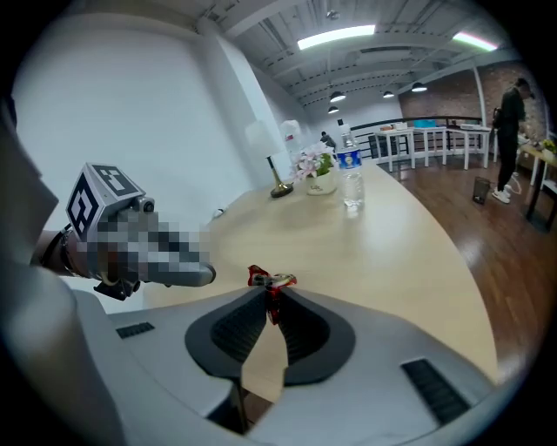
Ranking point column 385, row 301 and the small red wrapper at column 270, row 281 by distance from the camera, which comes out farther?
Point column 385, row 301
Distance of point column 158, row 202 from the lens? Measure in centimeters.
54.7 centimeters
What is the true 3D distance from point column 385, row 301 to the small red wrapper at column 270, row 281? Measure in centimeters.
17.4 centimeters
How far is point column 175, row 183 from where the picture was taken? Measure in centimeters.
63.4 centimeters
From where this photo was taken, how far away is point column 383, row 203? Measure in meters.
0.303 meters
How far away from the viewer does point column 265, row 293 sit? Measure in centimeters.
9.9 centimeters
